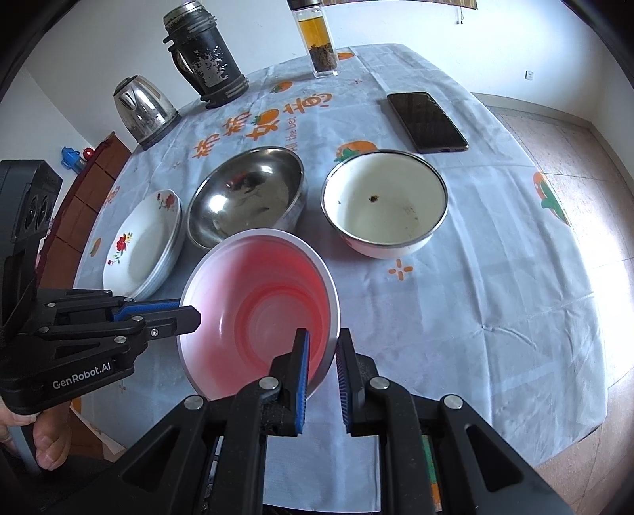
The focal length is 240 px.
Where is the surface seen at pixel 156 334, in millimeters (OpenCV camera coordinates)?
(-97, 37, 118)

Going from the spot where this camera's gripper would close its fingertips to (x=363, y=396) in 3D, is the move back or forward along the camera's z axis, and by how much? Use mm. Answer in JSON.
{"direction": "back", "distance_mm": 55}

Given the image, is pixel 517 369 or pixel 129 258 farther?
pixel 129 258

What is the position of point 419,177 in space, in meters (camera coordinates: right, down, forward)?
(0.091, -0.087, 0.197)

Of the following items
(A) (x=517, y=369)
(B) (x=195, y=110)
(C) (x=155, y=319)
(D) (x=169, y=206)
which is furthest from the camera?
(B) (x=195, y=110)

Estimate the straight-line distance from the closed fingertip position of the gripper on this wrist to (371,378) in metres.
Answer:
0.048

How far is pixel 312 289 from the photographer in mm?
156

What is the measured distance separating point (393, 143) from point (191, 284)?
0.917ft

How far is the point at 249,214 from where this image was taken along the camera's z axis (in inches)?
9.97

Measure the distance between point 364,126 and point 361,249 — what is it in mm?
220

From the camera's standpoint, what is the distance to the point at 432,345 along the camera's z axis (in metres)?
0.174

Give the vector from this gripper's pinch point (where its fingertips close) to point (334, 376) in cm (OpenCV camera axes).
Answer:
(1.1, 4.8, 5.4)

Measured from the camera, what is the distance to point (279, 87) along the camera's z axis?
436 mm

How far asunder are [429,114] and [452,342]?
12.11 inches

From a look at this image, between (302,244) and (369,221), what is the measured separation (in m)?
0.117

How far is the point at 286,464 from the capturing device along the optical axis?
6.24 inches

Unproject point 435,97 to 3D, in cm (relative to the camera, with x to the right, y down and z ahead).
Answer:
(19.7, -29.7, 29.9)

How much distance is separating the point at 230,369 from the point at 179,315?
0.179 ft

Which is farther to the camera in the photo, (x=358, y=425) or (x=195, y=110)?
(x=195, y=110)

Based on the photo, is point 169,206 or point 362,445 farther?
point 169,206

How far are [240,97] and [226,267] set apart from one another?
0.548 metres

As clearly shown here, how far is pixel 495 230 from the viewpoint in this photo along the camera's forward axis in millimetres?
194

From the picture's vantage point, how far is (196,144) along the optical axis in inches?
16.20

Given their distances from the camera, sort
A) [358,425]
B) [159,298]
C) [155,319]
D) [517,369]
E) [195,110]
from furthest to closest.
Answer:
1. [195,110]
2. [159,298]
3. [517,369]
4. [155,319]
5. [358,425]

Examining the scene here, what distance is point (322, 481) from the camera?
14.6 cm

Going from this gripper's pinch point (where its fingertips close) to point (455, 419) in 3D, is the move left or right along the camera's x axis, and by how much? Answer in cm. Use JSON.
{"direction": "right", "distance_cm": 4.0}

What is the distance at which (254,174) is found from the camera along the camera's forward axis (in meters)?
0.242
